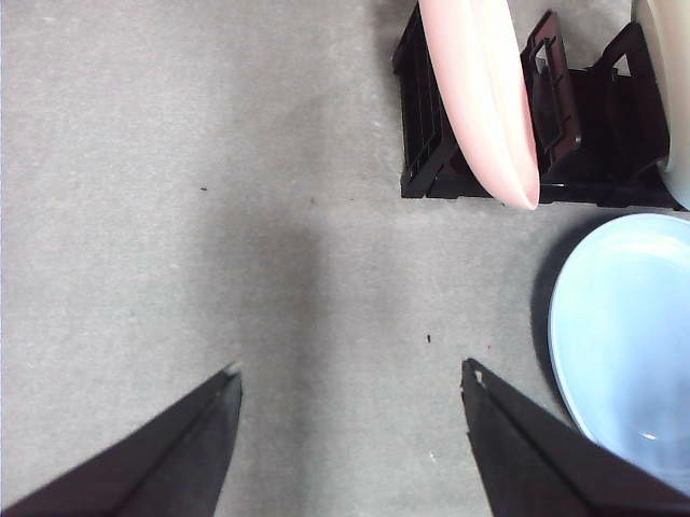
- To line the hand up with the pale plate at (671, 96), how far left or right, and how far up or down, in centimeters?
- About 18.5 cm to the right and 6.0 cm up.
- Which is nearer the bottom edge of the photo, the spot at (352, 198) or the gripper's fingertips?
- The gripper's fingertips are nearer the bottom of the photo than the spot at (352, 198).
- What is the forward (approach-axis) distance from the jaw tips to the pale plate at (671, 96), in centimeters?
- Approximately 19.7 cm.
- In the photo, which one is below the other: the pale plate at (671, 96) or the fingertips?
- In the photo, the fingertips are below the pale plate at (671, 96).
